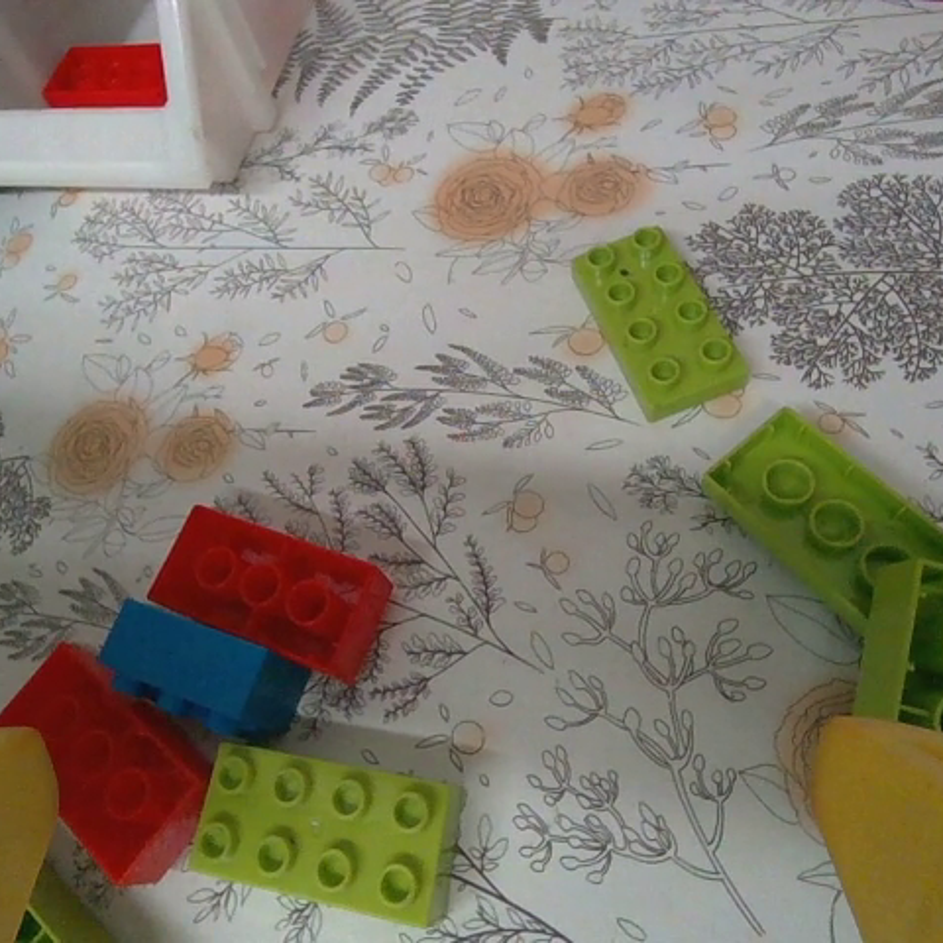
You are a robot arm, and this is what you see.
To reach the lime green lego at (329, 833), the hand has to go left.
The approach depth from the fingertips to the red lego at (242, 578) is about 11.8 cm.
The side offset from the fingertips to the blue lego at (207, 676) works out to 5.7 cm to the left.
The red lego at (242, 578) is positioned to the gripper's left.
Aligning the TCP with the lime brick at (800, 496) requires a shift to the right.
In the tool frame, the up-or-down offset from the tool line to the lime green lego at (329, 833) is 8.9 cm down.
